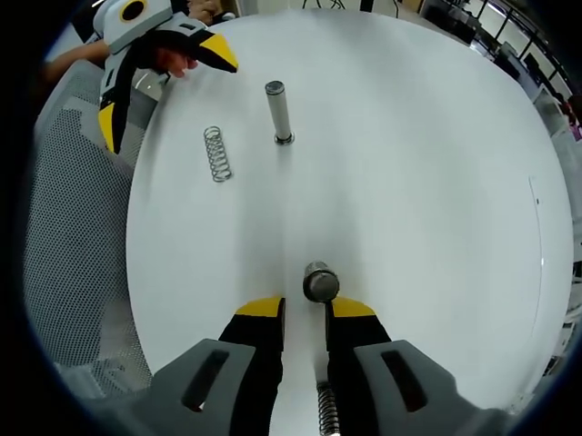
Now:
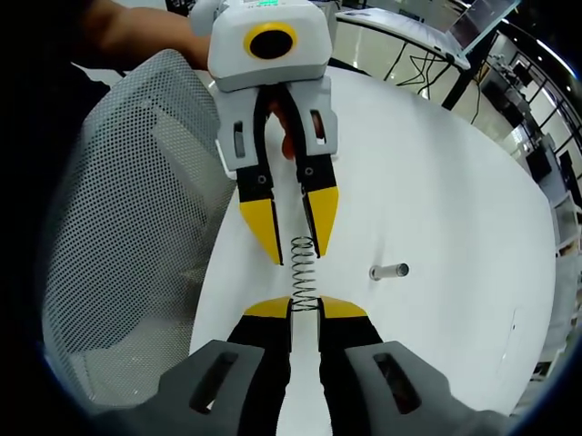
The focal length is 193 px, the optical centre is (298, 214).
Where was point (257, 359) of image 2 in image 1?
on the gripper
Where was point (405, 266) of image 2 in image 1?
[273, 82]
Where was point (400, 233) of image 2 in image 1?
[306, 95]
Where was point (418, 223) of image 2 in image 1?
[330, 82]
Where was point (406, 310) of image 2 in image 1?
[351, 170]
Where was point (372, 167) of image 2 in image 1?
[262, 62]
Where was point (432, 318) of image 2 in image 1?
[404, 178]
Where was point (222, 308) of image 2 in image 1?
[139, 242]
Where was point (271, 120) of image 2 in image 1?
[172, 77]
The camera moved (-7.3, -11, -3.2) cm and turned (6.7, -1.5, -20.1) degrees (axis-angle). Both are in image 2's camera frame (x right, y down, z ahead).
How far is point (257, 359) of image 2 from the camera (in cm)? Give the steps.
Match in image 1: it moves with the camera, so can't triangulate
Estimated depth ≈ 4.8 cm
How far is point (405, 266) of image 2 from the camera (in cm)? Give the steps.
Match in image 1: (273, 82)
Lens distortion: too large to triangulate
Estimated depth ≈ 13.6 cm
